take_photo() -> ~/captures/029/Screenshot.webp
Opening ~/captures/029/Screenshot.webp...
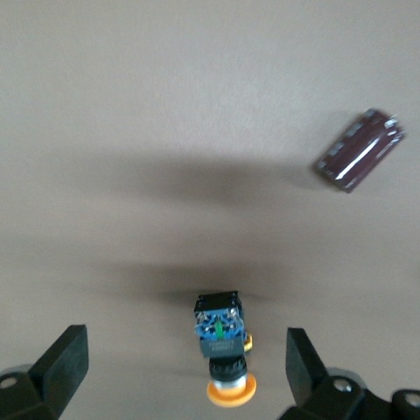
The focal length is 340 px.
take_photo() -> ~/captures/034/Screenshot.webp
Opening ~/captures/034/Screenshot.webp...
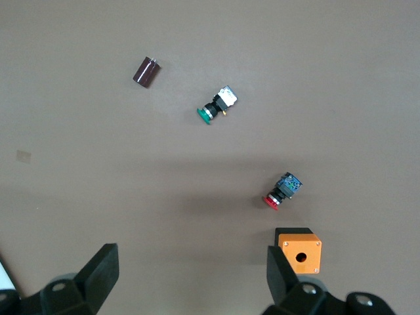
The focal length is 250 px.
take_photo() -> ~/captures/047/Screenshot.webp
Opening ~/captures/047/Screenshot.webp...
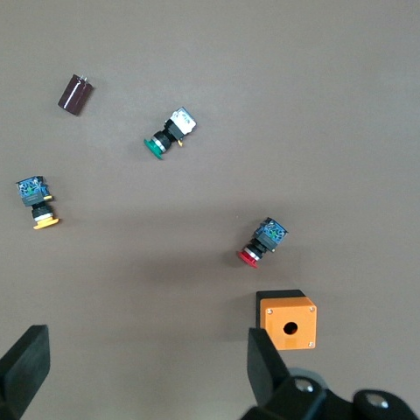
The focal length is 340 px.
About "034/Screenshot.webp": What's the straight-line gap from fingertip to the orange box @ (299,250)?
404 millimetres
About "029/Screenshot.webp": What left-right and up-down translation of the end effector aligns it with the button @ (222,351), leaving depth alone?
Right by 19 millimetres; down by 53 millimetres
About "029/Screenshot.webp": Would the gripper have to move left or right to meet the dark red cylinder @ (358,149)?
Right
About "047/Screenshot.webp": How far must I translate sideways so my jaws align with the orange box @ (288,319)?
Right by 187 millimetres
